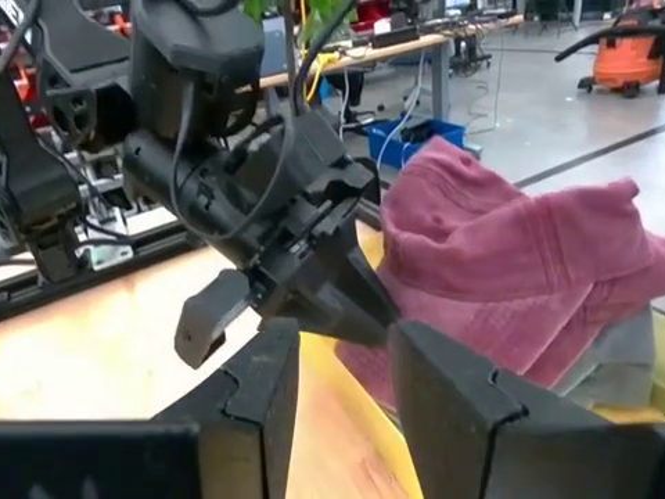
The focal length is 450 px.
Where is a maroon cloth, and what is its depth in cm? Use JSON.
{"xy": [517, 269], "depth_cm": 24.2}
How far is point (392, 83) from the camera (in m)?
3.727
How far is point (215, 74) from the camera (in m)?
0.234
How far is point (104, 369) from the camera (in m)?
0.424
